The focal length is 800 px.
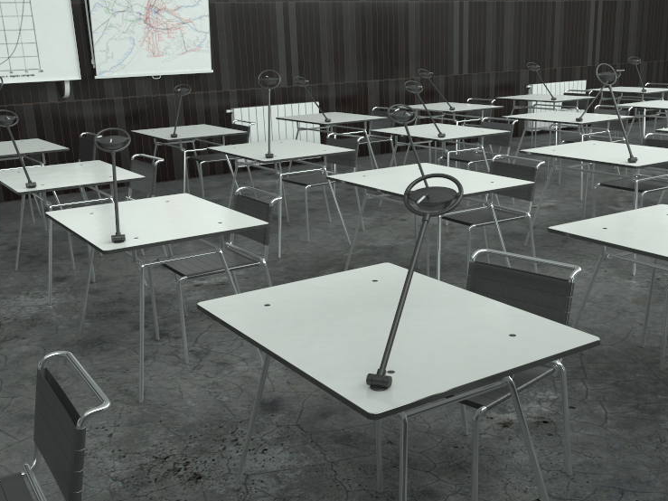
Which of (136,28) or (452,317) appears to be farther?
(136,28)

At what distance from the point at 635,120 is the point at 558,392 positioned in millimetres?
9950

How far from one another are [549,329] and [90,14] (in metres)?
6.51

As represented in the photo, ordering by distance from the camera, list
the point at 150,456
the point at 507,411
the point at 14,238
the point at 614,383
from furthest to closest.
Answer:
the point at 14,238
the point at 614,383
the point at 507,411
the point at 150,456

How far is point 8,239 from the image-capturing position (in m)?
6.03

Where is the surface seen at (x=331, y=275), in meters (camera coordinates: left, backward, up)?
(0.01, -2.57, -0.08)

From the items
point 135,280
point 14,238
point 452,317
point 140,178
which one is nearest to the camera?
point 452,317

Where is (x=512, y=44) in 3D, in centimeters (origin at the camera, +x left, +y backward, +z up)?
(-232, -1043, 268)

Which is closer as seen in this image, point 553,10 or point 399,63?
point 399,63

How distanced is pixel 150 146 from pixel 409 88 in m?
3.14

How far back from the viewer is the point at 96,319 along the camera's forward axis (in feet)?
13.8

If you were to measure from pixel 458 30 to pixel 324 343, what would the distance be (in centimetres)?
858

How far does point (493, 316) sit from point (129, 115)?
21.1 feet

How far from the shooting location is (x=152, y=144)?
26.6 feet

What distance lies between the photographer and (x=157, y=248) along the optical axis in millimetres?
5616

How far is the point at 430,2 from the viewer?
9.60m

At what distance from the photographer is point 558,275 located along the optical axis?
15.4 ft

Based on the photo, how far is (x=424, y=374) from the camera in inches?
71.1

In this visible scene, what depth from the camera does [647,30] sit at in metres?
11.8

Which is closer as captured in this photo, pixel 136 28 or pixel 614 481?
pixel 614 481

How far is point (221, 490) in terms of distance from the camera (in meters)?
2.60

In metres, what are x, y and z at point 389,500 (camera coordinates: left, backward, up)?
(-0.17, -2.51, -0.78)

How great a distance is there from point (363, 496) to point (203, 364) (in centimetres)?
127
